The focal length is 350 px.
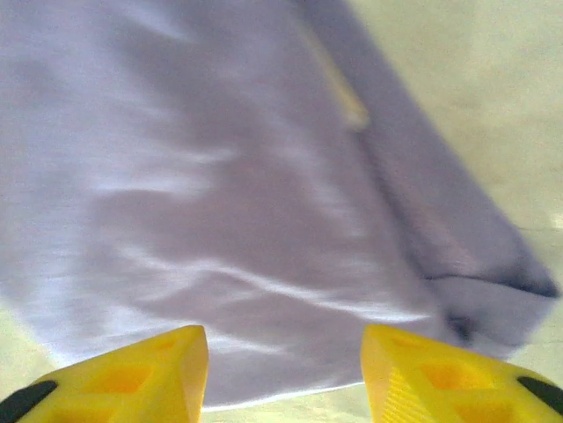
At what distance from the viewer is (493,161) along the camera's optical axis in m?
0.100

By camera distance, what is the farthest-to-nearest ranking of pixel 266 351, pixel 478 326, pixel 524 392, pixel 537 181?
pixel 266 351, pixel 478 326, pixel 537 181, pixel 524 392

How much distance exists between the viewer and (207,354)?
0.310 ft

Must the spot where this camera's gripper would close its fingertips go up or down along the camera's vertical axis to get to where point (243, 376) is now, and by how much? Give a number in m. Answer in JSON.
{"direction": "down", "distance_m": 0.046}

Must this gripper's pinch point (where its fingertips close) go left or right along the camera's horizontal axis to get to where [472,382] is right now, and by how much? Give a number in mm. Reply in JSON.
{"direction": "right", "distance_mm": 36}

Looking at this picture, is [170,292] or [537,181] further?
[170,292]

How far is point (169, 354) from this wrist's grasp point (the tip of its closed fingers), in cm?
3.2

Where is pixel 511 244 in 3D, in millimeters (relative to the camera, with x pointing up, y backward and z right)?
(-10, -109, 75)

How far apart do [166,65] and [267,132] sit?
0.042 meters

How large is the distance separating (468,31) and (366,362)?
0.090m

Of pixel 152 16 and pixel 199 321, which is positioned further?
pixel 199 321

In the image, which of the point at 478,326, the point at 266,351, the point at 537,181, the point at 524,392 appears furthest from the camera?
the point at 266,351

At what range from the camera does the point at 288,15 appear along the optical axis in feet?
0.326

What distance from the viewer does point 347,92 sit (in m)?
0.104

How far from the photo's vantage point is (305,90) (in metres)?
0.107

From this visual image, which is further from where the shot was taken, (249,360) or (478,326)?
(249,360)

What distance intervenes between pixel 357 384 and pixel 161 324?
97 mm

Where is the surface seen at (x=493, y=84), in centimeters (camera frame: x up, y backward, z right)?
(3.4, -9.2, 5.8)

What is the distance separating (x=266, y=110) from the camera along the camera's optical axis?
11.3 cm

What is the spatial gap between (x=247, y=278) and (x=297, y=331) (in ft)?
0.111

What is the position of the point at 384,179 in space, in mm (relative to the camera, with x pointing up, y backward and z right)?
(11, -112, 35)

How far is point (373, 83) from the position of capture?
101 mm

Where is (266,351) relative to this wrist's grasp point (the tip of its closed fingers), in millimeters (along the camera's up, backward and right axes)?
(-29, -68, -6)

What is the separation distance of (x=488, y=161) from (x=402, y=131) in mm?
26

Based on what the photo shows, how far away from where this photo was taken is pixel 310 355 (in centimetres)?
15.8

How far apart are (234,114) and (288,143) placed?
0.068 ft

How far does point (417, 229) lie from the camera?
0.116m
